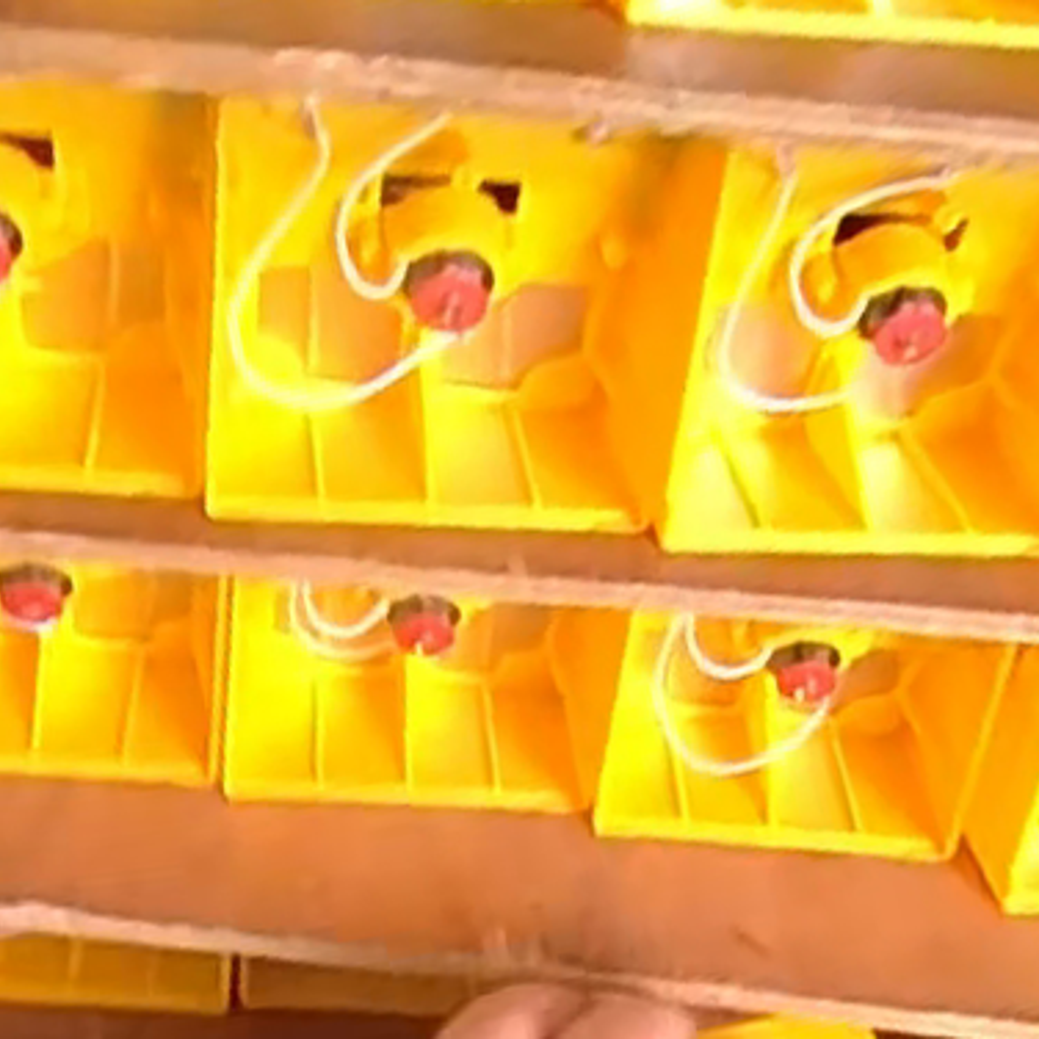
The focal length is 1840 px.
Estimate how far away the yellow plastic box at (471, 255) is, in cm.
33.8
